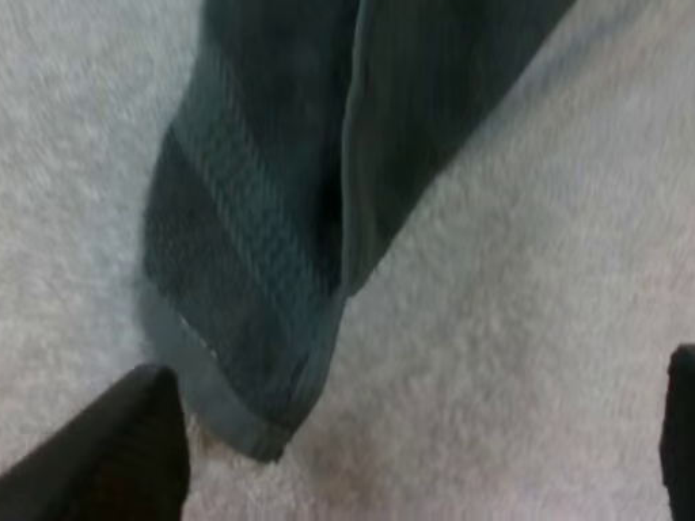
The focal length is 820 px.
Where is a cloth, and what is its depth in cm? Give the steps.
Location: (380, 4)
Opposite edges: (204, 9), (444, 163)
Apparent size = √((444 − 204)² + (163 − 9)²) = 285 px
Physical size ≈ 11.0 cm
Distance = focal length × physical size / apparent size = 820 × 11.0 / 285 = 31.6 cm
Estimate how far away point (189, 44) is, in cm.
32.6
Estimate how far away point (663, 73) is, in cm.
34.9
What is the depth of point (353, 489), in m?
0.284
